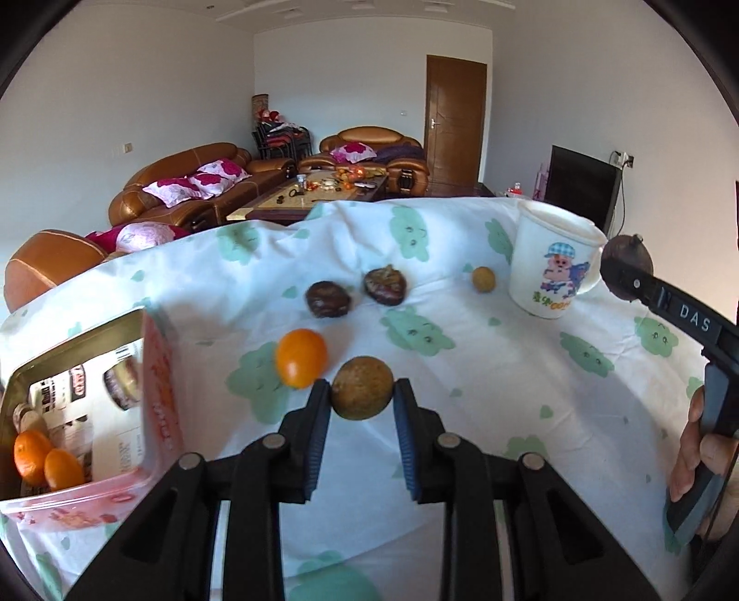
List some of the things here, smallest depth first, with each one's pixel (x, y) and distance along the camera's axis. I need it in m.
small orange citrus fruit: [301, 357]; 0.183 m
white cartoon mug: [556, 257]; 0.202 m
pink and white pillow: [132, 237]; 0.916 m
wooden coffee table: [276, 205]; 1.542 m
brown leather sofa: [131, 204]; 1.584 m
pink and white pillow: [172, 192]; 1.713 m
pink and white pillow: [210, 185]; 2.069 m
pink and white pillow: [227, 168]; 2.404 m
brown leather sofa: [410, 176]; 2.940 m
brown wooden door: [456, 93]; 2.998 m
pink and white pillow: [352, 152]; 3.028 m

